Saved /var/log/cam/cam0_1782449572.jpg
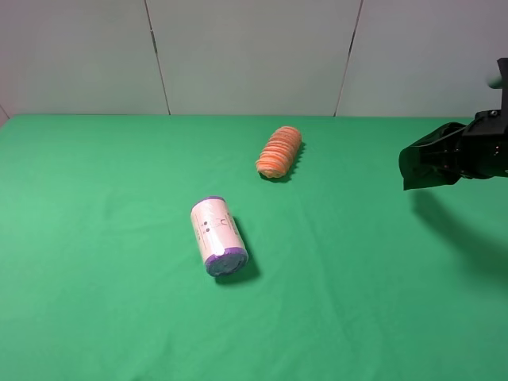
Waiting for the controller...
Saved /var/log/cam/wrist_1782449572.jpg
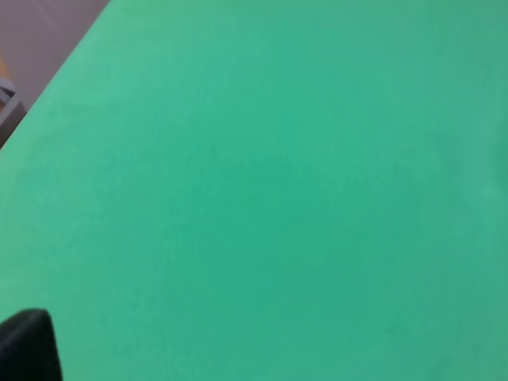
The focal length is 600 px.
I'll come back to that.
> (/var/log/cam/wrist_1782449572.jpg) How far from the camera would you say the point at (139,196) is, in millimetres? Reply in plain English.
The camera sees the point at (139,196) at a depth of 400 mm.
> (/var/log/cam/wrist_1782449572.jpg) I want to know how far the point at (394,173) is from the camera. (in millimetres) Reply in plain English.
The distance from the camera to the point at (394,173) is 409 mm.
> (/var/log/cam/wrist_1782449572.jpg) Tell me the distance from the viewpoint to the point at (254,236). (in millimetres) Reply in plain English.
Along the camera's viewing axis, the point at (254,236) is 384 mm out.
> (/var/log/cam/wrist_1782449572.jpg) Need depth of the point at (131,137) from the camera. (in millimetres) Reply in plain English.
The point at (131,137) sits 424 mm from the camera.
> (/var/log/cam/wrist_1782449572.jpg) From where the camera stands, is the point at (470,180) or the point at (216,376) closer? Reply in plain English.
Comparing the point at (470,180) with the point at (216,376), the nearer to the camera is the point at (216,376).
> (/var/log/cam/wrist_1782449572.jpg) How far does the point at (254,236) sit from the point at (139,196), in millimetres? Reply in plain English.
Going straight from the point at (139,196) to the point at (254,236) covers 81 mm.
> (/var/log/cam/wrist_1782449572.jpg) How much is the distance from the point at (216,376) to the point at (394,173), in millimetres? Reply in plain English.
The point at (216,376) and the point at (394,173) sit about 179 mm from each other.
